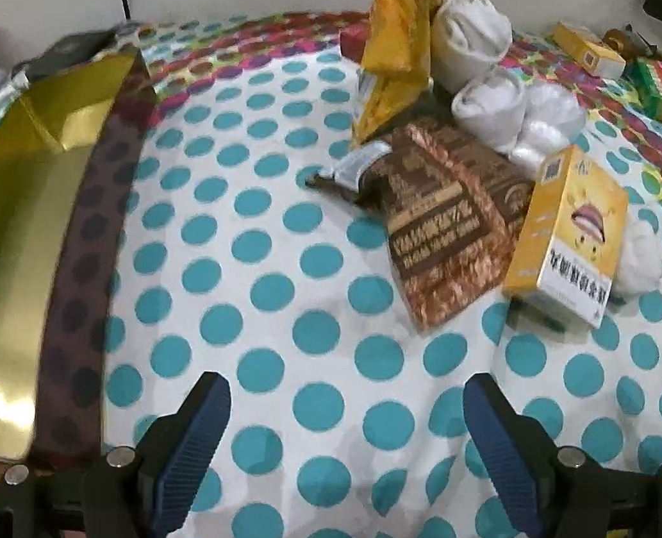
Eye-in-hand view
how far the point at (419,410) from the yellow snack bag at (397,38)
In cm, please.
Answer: 19.8
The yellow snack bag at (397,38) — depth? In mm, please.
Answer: 193
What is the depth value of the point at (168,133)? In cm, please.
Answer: 29.4
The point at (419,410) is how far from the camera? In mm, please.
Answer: 176
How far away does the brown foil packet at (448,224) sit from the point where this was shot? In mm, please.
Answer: 190
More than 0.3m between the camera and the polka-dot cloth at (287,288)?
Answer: no
